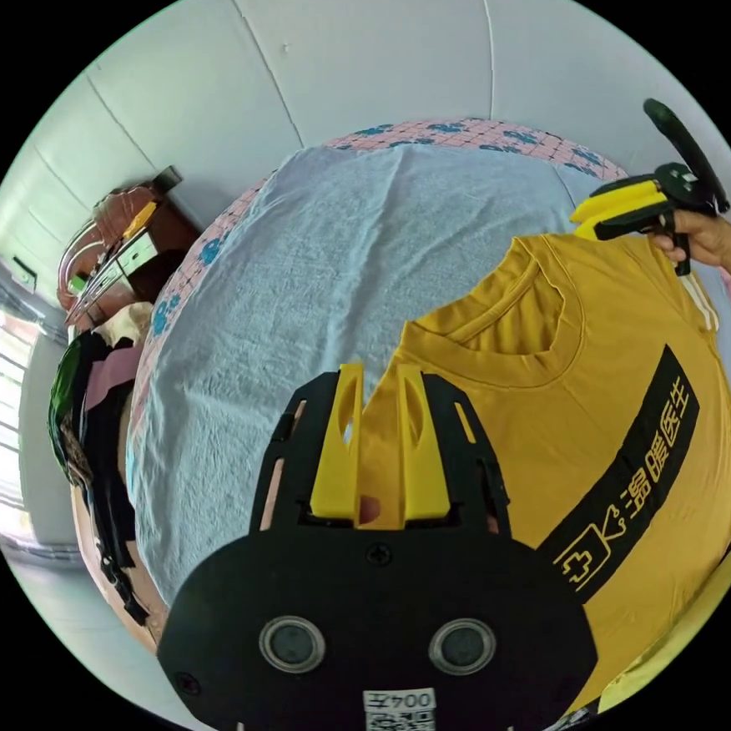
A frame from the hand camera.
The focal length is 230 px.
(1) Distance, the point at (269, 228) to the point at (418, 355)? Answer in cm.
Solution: 39.4 cm.
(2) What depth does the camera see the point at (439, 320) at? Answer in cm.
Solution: 25.8 cm.
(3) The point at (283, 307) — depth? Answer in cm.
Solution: 33.1 cm.
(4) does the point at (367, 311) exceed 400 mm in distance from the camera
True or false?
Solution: False.
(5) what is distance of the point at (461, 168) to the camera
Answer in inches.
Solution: 14.4 in.
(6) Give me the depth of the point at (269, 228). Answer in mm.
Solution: 404 mm.
